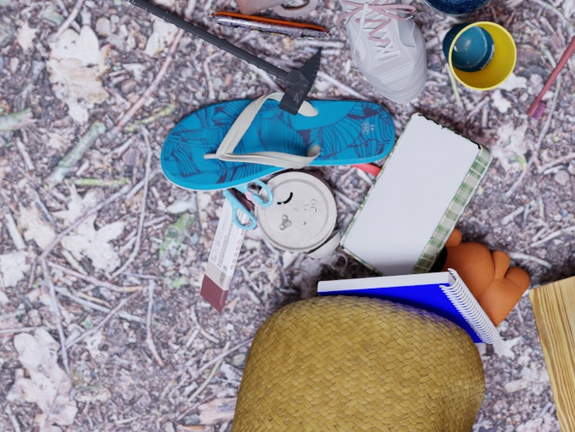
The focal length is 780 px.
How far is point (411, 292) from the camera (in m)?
0.968
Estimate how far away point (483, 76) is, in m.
0.900
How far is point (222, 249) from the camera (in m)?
1.022
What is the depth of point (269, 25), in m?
0.951
